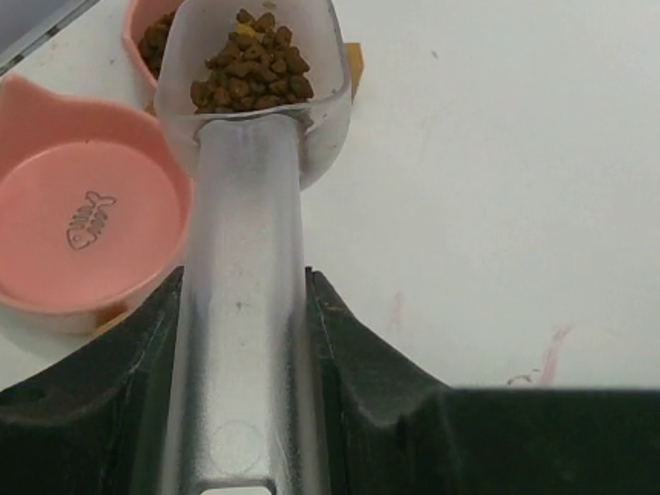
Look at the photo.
pixel [565, 302] / pixel [5, 369] distance (centimetres)	32.3
pixel [594, 235] / pixel [109, 140] distance (centimetres)	31.2
pixel [118, 292] / pixel [499, 148] distance (centimetres)	27.6
